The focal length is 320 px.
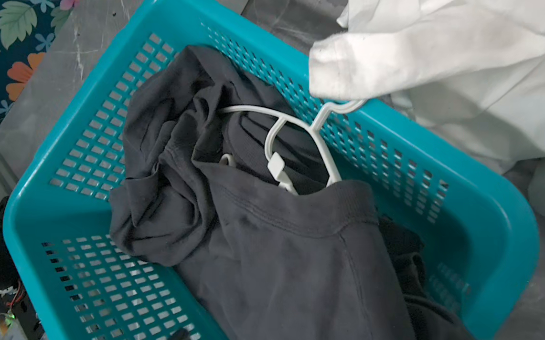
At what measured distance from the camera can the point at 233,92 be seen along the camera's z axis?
300 millimetres

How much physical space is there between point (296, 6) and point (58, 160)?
11.18 inches

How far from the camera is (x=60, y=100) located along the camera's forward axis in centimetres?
53.2

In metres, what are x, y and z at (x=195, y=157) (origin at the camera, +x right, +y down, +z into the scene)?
(-0.064, -0.011, 0.289)

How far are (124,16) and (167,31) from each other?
0.24 meters

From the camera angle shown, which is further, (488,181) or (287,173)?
(287,173)

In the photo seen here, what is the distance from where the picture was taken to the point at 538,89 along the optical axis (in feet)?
0.51

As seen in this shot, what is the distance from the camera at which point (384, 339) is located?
0.435 ft

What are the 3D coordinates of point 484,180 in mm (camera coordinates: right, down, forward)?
(104, 5, 146)

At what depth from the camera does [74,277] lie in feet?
1.00

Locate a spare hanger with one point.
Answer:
(320, 121)

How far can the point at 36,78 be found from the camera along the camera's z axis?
576 mm

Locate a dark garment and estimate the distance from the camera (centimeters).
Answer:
[283,272], 18.5 centimeters

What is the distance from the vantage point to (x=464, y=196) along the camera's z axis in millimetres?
160

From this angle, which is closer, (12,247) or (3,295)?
(12,247)

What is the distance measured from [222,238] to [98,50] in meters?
0.39

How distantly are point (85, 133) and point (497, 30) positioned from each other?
0.35m

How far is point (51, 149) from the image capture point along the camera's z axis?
1.069 ft

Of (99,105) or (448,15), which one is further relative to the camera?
(99,105)
